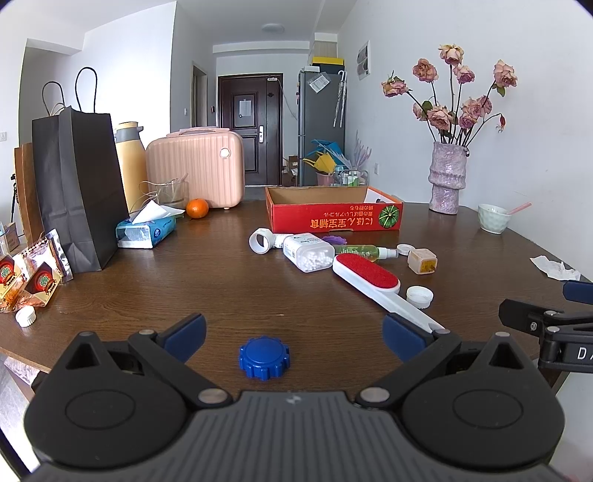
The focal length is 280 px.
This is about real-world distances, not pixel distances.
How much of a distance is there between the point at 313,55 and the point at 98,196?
13.516 ft

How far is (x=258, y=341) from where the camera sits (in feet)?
0.942

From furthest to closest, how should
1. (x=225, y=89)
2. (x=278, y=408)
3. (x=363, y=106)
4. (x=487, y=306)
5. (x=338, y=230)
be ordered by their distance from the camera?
1. (x=225, y=89)
2. (x=363, y=106)
3. (x=338, y=230)
4. (x=487, y=306)
5. (x=278, y=408)

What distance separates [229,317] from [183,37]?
3.626 metres

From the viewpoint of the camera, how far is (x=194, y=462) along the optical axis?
37mm

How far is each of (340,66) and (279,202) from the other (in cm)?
301.9

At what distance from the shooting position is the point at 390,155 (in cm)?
186.1

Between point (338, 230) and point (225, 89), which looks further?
point (225, 89)

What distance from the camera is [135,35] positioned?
2070mm

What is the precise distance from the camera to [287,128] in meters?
4.711

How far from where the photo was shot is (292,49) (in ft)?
12.769

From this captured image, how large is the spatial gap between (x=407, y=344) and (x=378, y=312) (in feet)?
0.884

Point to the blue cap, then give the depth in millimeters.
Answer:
(264,357), 265 millimeters

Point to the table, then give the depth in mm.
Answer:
[185, 282], 433 mm

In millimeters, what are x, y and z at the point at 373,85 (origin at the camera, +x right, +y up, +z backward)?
(674, 1393, -2025)

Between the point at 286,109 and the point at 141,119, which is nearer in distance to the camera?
the point at 141,119

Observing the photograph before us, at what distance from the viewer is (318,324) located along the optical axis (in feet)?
1.123

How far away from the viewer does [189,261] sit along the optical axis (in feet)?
1.657

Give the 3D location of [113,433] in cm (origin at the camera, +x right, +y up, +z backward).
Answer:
(-3.8, -3.9, -3.9)
